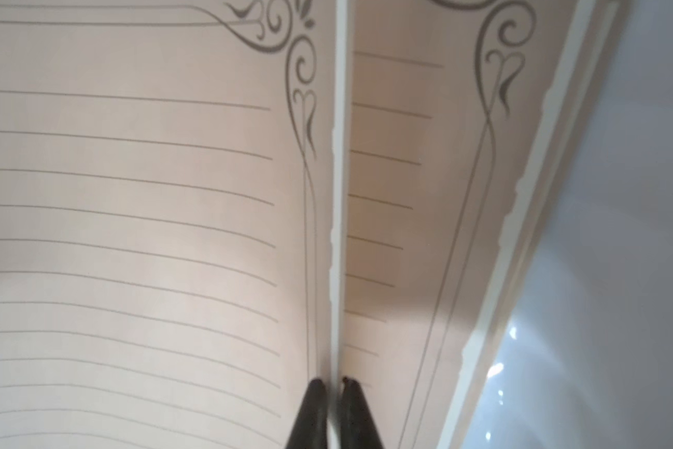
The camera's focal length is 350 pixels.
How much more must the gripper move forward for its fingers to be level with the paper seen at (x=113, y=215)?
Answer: 0.035 m
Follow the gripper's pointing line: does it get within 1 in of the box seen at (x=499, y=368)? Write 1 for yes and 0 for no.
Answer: 0
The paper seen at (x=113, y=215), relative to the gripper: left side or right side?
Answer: left
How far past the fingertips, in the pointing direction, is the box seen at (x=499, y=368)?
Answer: 0.011 m
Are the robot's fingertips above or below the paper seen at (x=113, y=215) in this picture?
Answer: below
